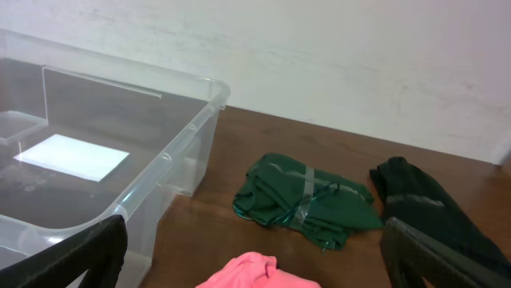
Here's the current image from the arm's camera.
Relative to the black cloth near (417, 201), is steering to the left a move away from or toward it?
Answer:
Away from.
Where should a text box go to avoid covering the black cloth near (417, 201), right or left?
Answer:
Left.
